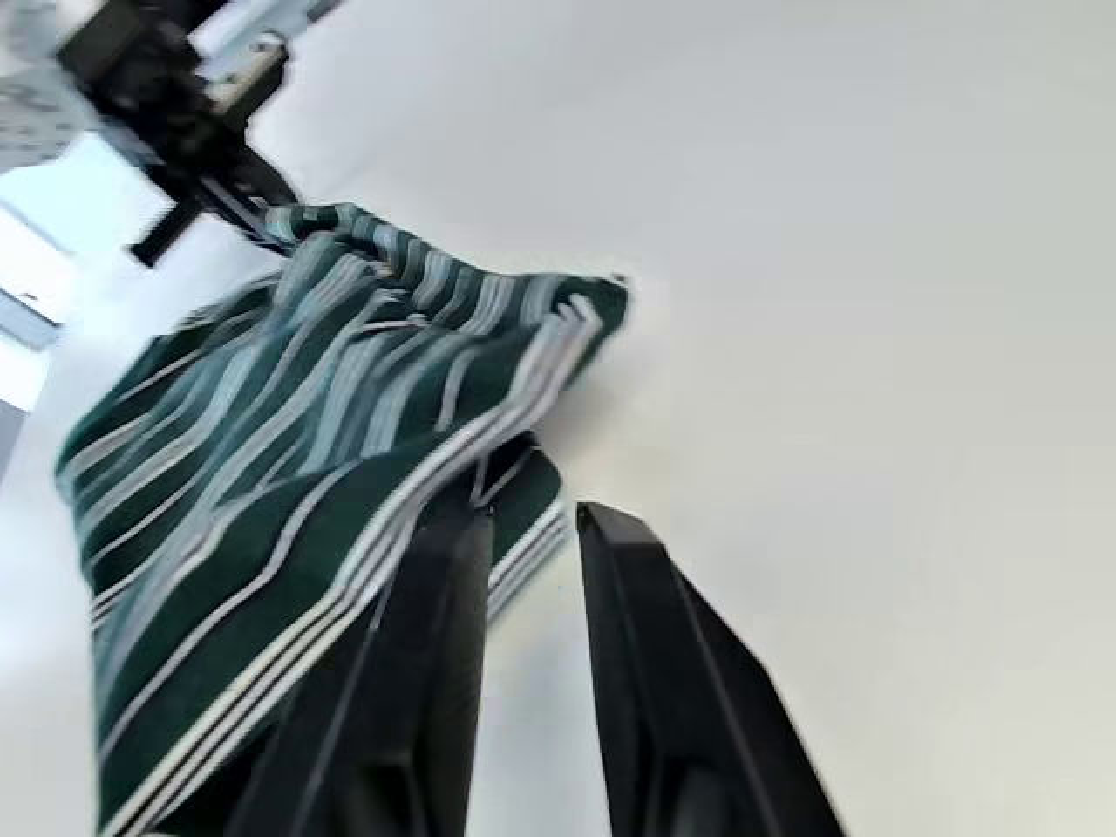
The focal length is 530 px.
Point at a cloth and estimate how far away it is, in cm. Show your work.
Position in the image: (272, 532)
Endpoints: (98, 724), (509, 276)
Apparent size = √((509 − 98)² + (724 − 276)²) = 608 px
Real size ≈ 20.0 cm
Distance = focal length × real size / apparent size = 530 × 20.0 / 608 = 17.4 cm
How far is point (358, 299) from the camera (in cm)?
24.9
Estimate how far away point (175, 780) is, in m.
0.15
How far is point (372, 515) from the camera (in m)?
0.16
